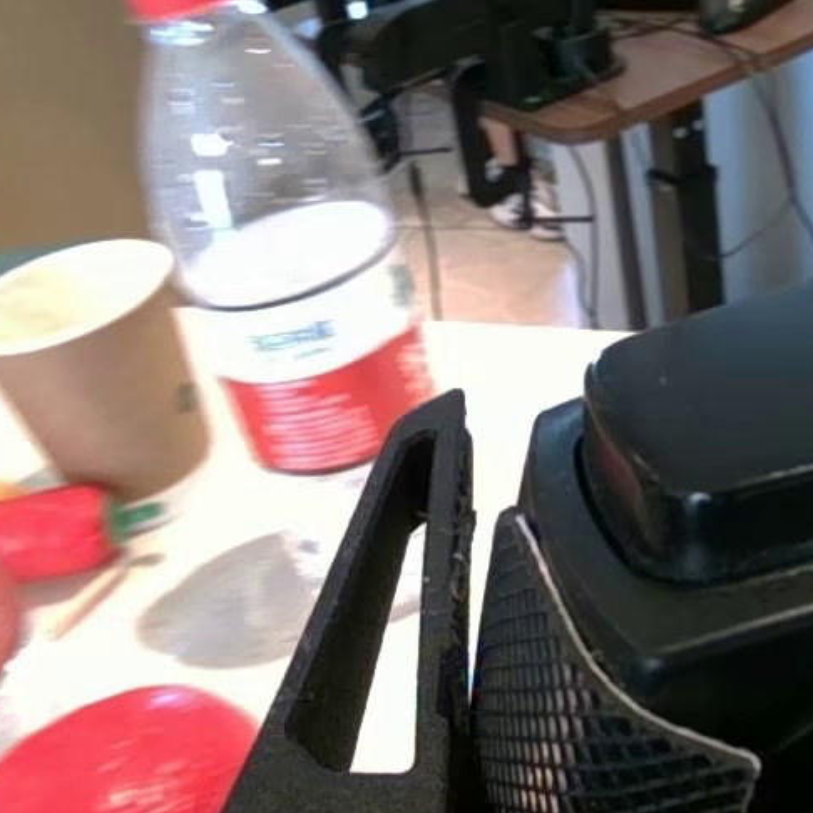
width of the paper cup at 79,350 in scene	2.6 in
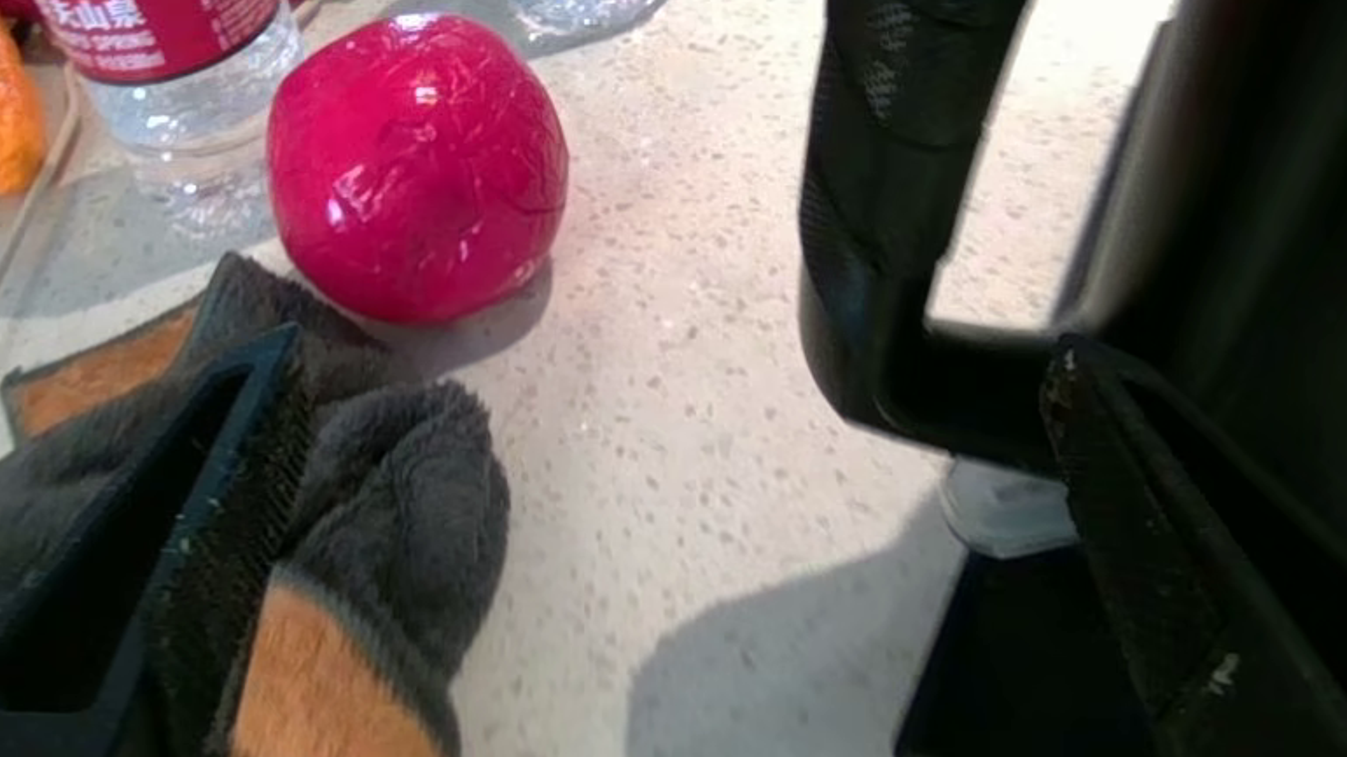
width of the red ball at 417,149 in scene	2.9 in
